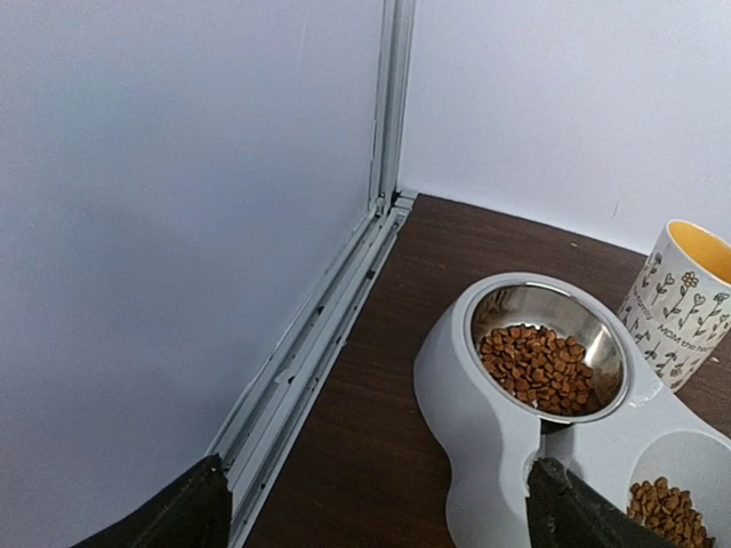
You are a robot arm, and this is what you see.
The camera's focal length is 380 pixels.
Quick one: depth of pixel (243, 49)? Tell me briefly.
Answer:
Estimated at 16.6cm.
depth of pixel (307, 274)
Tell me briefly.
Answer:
33.6cm.
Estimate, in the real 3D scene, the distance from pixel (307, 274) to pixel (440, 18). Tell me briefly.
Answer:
roughly 33.2cm
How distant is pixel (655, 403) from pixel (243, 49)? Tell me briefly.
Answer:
It comes to 30.8cm.
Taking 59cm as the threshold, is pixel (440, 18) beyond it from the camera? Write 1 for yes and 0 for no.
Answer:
0
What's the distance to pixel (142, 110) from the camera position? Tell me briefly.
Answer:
It's 11.8cm away.
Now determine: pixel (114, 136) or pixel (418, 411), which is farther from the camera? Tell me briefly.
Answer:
Looks like pixel (418, 411).
